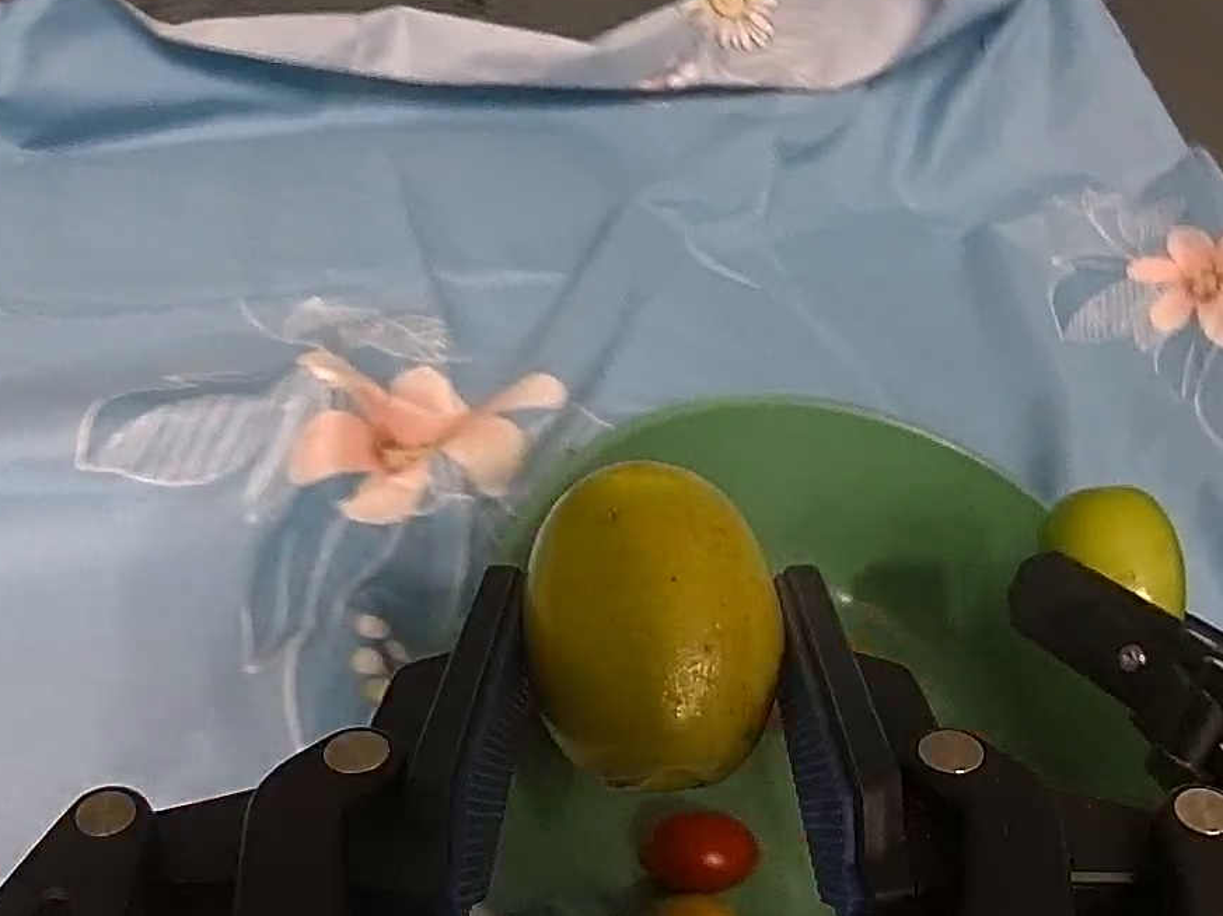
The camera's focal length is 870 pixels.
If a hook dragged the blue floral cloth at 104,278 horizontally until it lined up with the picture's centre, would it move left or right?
Right
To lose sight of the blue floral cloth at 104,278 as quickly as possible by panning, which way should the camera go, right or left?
Right
